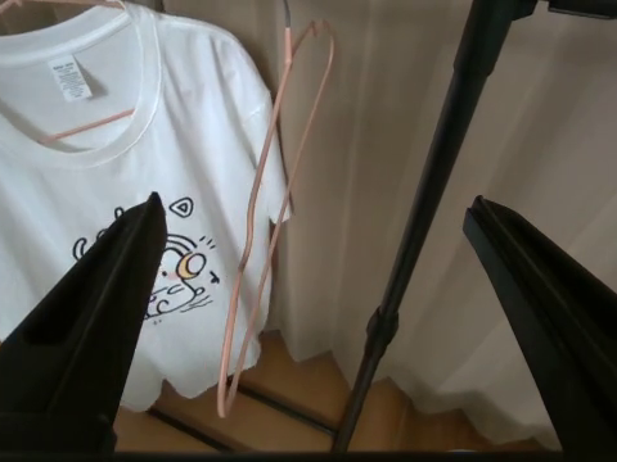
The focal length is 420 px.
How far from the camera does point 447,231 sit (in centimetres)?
73.2

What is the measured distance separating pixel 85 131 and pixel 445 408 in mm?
1148

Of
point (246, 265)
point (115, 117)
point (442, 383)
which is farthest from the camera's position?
point (442, 383)

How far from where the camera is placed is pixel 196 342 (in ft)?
2.72

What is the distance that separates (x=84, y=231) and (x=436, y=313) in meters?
0.73

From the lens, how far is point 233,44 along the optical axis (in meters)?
0.51

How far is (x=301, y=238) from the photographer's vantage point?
847mm

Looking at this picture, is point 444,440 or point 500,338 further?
point 444,440

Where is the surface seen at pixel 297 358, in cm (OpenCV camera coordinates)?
(-3.6, 39.6, 127.2)

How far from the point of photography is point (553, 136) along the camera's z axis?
1.674 ft

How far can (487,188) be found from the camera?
2.042 ft

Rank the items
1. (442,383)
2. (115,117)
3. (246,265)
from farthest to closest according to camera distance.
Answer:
(442,383) > (246,265) > (115,117)

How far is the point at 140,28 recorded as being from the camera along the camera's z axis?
0.43 metres

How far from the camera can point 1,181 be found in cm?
42.9

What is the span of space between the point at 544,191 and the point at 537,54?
19.2 cm

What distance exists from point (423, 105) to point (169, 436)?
1105mm

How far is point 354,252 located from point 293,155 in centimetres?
29.4

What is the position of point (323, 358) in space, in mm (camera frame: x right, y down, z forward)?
(45, 411, 1322)

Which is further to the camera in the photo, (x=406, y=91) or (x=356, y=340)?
(x=356, y=340)

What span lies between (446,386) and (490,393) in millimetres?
102

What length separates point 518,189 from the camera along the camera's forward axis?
59.0 centimetres

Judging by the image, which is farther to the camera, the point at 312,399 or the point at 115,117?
the point at 312,399

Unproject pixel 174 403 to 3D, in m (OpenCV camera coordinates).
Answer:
(-0.404, 0.518, 1.203)
